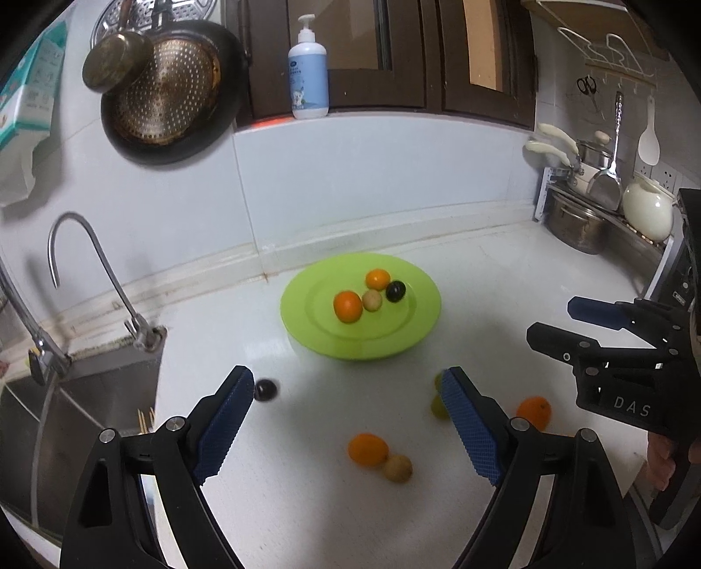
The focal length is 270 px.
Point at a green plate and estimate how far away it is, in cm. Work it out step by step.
Pixel: (307, 289)
Edges: (279, 306), (441, 306)
Apparent size = 441 - 279 = 162 px
True size ~ 21.8 cm
Distance = focal length * true size / apparent size = 270 * 21.8 / 162 = 36.3 cm
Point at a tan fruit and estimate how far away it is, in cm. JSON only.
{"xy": [398, 468], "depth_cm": 18.6}
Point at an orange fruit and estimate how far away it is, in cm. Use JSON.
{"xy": [368, 449], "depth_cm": 20.1}
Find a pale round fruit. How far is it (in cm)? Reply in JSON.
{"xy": [371, 301], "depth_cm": 35.4}
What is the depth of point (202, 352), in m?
0.326
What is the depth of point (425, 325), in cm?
32.0
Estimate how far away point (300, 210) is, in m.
0.424
